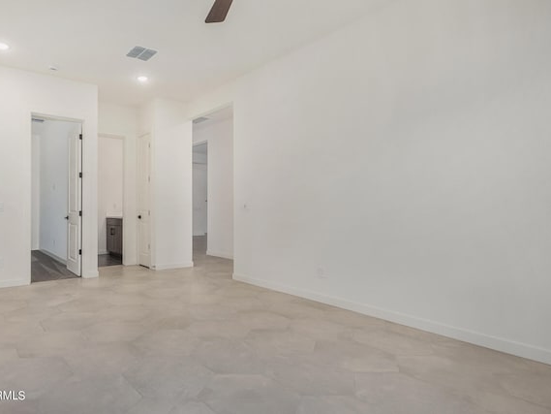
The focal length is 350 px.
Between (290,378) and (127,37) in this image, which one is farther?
(127,37)

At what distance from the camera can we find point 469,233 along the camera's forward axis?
293 cm

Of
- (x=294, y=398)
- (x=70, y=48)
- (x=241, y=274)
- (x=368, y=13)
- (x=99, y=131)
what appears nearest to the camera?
(x=294, y=398)

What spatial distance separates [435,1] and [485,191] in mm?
1738

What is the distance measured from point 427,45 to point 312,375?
115 inches

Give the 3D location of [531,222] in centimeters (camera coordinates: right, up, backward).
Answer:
(187, -11, -263)

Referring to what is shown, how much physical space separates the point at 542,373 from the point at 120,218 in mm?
7276

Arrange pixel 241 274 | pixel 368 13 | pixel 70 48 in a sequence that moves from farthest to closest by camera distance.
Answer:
1. pixel 241 274
2. pixel 70 48
3. pixel 368 13

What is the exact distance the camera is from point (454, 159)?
3.03 meters

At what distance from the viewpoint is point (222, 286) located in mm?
4929

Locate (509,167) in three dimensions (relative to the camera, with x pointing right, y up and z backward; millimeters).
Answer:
(1776, 301, -2732)

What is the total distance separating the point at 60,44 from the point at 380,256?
4389 millimetres

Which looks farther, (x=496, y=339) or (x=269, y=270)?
(x=269, y=270)

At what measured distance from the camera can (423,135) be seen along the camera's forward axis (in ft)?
10.6

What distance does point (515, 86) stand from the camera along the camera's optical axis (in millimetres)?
2710

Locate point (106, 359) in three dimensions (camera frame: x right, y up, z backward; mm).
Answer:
(-1208, -1082, -2495)

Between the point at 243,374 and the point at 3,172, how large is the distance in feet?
15.0

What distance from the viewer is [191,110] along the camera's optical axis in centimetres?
648

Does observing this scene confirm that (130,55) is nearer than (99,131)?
Yes

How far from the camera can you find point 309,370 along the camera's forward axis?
2361 millimetres

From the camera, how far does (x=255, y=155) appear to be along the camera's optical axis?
16.8 feet

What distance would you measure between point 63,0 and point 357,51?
9.60 feet

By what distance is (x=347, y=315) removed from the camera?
3634 millimetres
